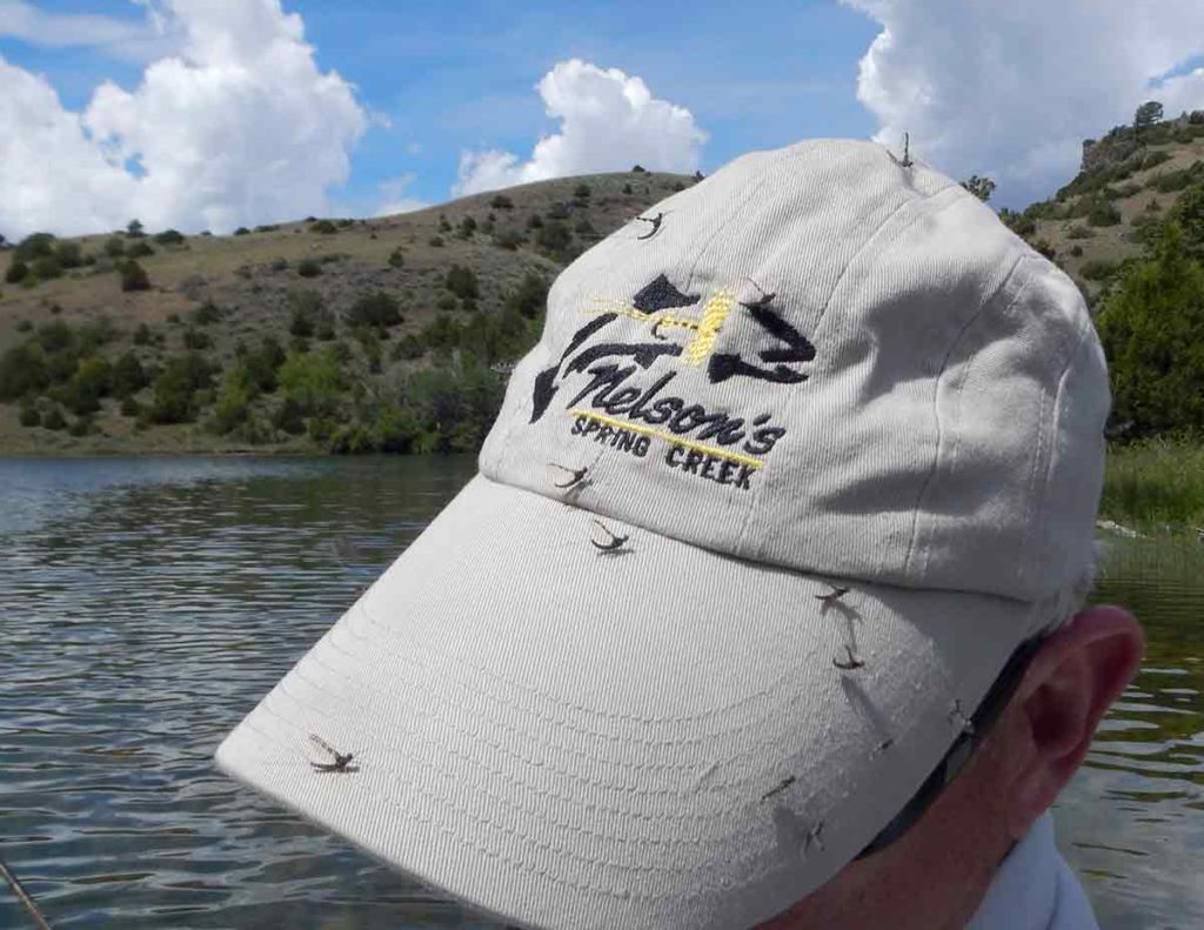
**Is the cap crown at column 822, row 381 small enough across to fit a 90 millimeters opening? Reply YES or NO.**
NO.

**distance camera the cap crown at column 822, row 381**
785 millimeters.

